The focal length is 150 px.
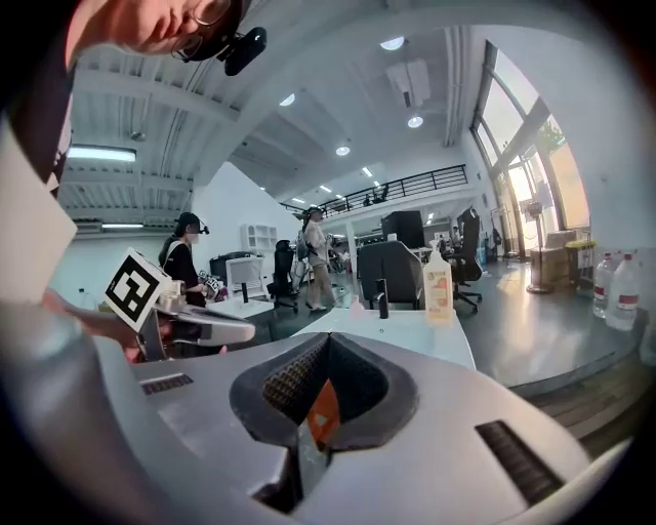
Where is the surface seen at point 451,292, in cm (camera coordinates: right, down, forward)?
(44.0, 13.0, 46.3)

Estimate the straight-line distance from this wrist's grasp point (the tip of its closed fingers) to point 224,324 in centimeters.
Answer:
13.0

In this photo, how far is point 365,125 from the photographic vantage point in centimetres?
460.5

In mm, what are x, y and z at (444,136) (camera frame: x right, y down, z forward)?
(4418, -4581, 4202)

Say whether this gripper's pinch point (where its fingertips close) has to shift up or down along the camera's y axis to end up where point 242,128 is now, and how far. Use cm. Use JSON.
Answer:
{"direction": "up", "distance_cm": 153.4}

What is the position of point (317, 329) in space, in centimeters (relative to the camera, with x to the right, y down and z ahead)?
(-5.1, 32.3, 64.5)

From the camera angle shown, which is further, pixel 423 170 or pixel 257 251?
pixel 423 170

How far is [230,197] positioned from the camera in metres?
3.320

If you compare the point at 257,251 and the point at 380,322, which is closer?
the point at 380,322

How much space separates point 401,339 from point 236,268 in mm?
1813

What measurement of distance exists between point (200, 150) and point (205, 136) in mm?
334

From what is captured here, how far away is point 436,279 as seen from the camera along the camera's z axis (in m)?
0.492

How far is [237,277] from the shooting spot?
5.561ft

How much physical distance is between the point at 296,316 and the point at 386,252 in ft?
5.899

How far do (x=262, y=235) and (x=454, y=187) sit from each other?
6.527 metres

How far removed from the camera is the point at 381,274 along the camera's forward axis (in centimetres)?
100.8

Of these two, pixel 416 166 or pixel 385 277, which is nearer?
pixel 385 277

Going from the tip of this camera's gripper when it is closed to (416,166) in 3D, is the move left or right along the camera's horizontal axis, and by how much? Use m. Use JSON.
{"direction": "right", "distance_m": 3.449}

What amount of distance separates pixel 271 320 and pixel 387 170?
6869 millimetres

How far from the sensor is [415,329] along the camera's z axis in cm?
50.5

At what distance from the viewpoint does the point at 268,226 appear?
426.8cm

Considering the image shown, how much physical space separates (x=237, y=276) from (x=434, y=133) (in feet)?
24.732

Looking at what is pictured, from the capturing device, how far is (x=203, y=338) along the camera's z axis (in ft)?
0.449

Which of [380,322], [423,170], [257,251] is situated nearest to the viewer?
[380,322]

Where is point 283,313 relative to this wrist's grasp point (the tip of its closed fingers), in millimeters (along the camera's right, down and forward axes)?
(-747, 891, 2324)

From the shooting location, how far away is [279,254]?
2.275 m

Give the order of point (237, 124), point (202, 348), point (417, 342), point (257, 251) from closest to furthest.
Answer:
point (202, 348)
point (417, 342)
point (237, 124)
point (257, 251)
